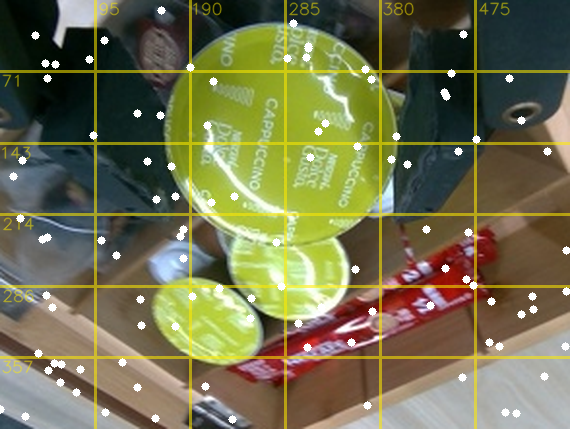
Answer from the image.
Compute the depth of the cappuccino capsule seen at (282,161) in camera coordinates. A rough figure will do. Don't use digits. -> eight centimetres
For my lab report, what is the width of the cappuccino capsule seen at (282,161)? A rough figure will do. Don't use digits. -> four centimetres
